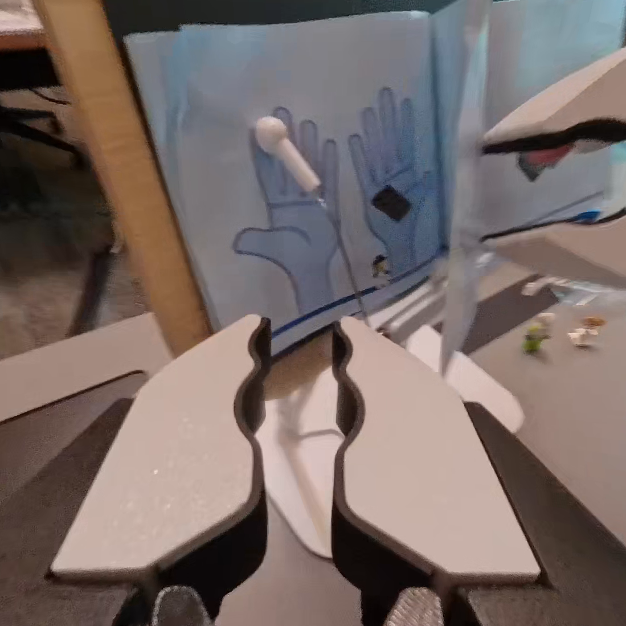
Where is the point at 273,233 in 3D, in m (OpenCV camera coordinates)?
(-0.014, -0.026, 0.164)

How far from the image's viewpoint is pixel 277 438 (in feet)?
1.124

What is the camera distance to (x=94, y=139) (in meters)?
0.126

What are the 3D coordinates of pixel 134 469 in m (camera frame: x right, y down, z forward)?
(-0.030, 0.027, 0.074)

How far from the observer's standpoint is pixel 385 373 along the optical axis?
0.333 feet

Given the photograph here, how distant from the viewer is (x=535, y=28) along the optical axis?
0.743 ft

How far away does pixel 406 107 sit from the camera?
19.1 cm

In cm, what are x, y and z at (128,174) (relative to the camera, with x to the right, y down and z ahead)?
(-5.2, -3.7, 13.2)

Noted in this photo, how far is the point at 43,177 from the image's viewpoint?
1.946 metres

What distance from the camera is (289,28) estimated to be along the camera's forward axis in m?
0.154

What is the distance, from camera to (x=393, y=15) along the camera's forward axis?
0.179 m

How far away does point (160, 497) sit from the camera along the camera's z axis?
69mm
